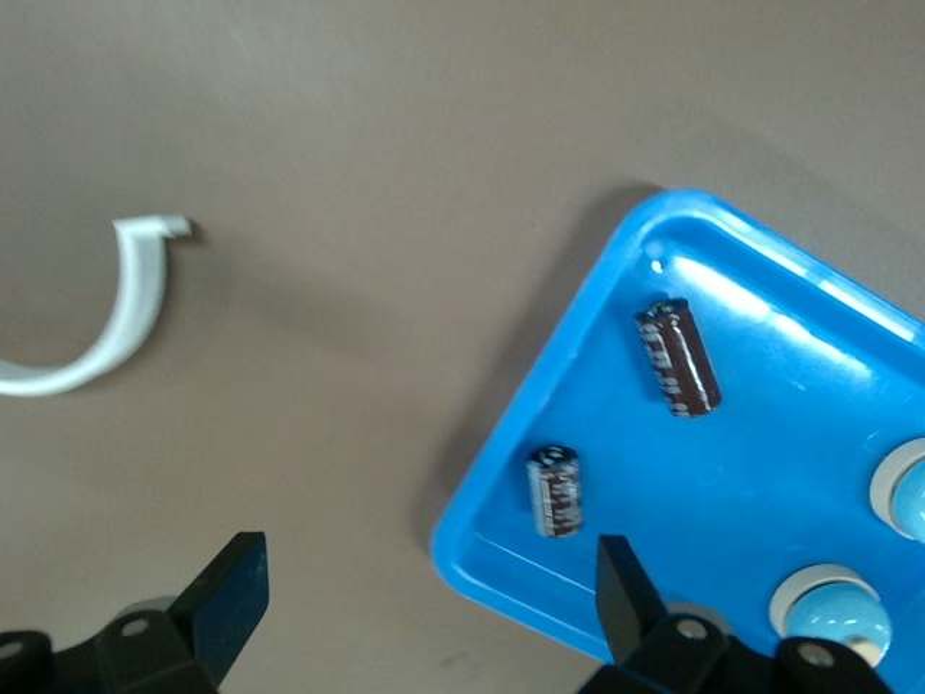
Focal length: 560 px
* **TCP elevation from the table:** 6.9 inches
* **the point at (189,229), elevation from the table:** 0.0 inches
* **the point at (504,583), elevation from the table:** 0.9 inches
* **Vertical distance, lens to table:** 12.5 inches
